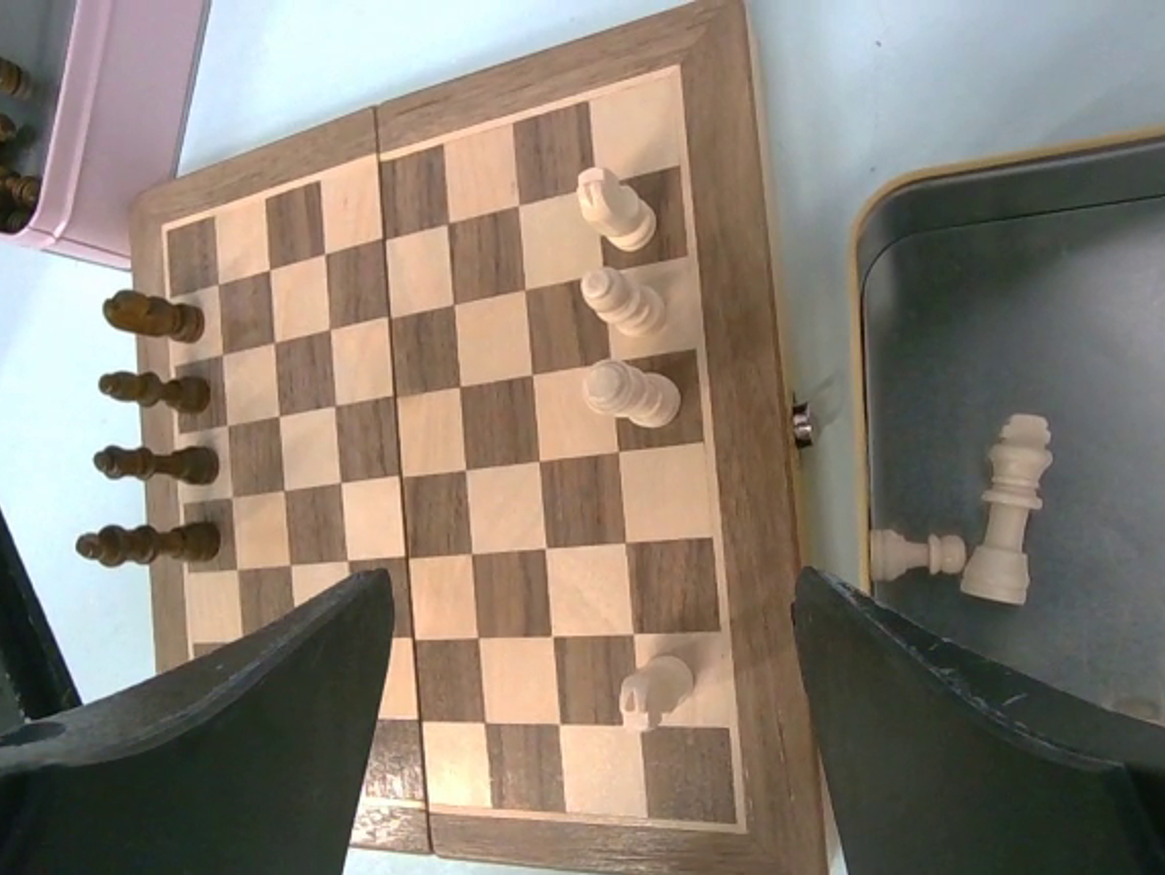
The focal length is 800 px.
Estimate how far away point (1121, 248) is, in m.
0.228
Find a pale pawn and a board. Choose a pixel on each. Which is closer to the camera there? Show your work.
Pale pawn: pixel (614, 209), depth ≈ 23.5 cm
Board: pixel (381, 266), depth ≈ 30.3 cm
Comparison: 23.5 < 30.3
Closer: pale pawn
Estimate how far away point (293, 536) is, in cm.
32.0
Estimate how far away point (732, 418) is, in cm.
25.2
